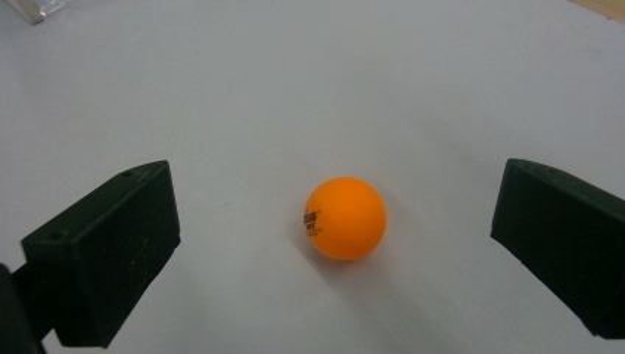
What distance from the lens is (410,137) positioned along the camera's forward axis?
0.663 ft

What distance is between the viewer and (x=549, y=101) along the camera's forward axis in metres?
0.211

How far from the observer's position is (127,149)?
20.9 centimetres

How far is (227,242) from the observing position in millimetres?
175

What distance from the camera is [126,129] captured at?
0.217m

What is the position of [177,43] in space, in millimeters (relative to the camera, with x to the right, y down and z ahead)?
(-108, -108, 257)

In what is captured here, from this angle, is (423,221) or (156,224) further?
(423,221)

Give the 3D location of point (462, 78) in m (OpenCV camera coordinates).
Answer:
(0.106, -0.069, 0.224)

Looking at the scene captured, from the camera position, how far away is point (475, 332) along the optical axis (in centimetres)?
14.8

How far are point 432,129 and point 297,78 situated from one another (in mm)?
101

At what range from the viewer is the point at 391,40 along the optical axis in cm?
24.7

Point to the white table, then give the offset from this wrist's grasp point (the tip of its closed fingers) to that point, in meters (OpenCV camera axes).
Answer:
[310, 89], offset (-0.010, -0.068, 0.114)

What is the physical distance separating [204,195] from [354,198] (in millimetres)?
95

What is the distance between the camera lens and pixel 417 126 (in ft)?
0.677

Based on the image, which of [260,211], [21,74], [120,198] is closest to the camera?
[120,198]

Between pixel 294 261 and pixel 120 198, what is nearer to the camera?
pixel 120 198

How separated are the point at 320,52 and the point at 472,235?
0.166m

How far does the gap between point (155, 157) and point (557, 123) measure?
0.258 m
